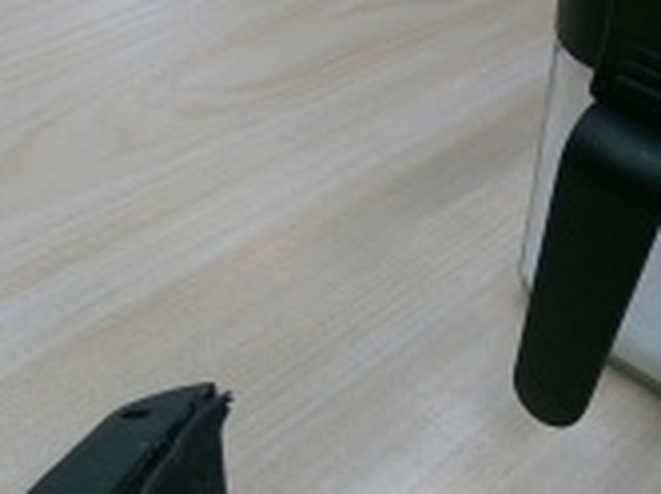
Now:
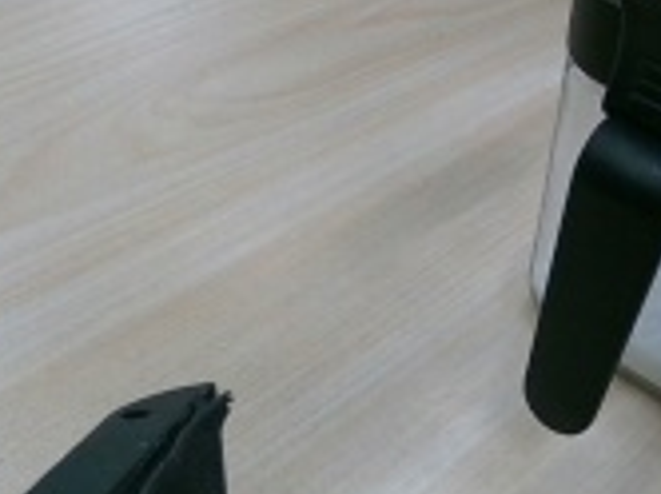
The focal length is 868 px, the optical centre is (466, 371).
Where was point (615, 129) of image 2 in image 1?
[603, 113]
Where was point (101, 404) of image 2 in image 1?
[85, 400]
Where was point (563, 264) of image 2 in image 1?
[551, 253]
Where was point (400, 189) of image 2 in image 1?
[389, 179]
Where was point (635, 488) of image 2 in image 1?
[628, 480]
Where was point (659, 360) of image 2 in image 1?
[651, 351]
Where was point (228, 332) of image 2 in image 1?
[215, 326]
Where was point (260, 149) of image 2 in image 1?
[247, 140]
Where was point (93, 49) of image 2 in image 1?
[78, 40]
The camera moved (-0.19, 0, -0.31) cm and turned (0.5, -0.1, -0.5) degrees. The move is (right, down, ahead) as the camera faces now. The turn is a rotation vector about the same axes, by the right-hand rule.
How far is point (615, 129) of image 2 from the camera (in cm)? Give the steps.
Match in image 1: (603, 113)
Lens distortion: small
Without the rotation = (603, 113) rotated by (-0.5, 0.1, 0.5) degrees = (606, 122)
Parallax in x = 606 − 615 = -9 px, too small to triangulate
Depth by eye ≈ 13.2 cm
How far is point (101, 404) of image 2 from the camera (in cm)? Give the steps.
Match in image 1: (85, 400)
Lens distortion: small
Without the rotation = (85, 400) rotated by (-0.5, 0.1, 0.5) degrees = (86, 404)
Parallax in x = 86 − 101 = -15 px
Pixels from centre = 86 − 466 = -380 px
Depth = (focal length × move right − pixels from centre × move ahead) ÷ parallax = (868 × (-0.19) − (-380) × (-0.31)) ÷ (-15) = (-164.92 − 117.8) ÷ (-15) = -282.72 ÷ (-15) = 18.8 cm
